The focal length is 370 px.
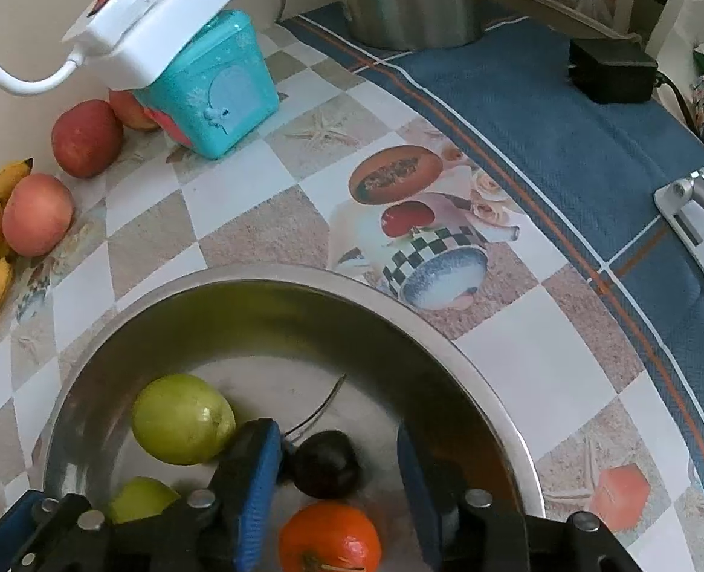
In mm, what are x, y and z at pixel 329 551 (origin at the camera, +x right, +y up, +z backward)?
(-7, -82, -95)

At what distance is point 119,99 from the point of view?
0.24 meters

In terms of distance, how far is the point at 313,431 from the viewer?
0.14m

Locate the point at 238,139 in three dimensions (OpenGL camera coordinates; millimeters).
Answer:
(-76, 103, -235)

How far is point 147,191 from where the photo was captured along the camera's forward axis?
0.24 metres

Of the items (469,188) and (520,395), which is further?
(469,188)

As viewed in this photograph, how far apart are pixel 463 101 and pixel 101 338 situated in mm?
252

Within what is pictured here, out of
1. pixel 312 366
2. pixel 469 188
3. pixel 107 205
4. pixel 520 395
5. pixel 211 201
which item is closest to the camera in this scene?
pixel 520 395

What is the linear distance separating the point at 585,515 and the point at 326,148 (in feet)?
0.71

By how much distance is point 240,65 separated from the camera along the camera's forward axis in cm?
19.6

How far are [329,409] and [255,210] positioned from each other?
11.8cm

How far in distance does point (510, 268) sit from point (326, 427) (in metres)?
0.11

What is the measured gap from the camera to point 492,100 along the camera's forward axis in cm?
21.4

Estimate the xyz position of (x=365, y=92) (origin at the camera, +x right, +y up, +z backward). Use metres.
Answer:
(0.011, 0.137, -0.236)

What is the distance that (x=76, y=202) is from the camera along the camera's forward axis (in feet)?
0.87

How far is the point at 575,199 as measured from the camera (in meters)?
0.17

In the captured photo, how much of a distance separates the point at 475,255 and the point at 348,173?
0.08 m

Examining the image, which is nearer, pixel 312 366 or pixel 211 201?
pixel 312 366

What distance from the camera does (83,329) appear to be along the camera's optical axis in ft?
0.64

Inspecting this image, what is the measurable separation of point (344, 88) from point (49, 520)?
290 mm

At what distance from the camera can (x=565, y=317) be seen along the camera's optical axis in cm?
14.3

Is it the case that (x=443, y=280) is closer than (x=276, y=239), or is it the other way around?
(x=443, y=280)

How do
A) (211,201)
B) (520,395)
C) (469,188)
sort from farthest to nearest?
1. (211,201)
2. (469,188)
3. (520,395)
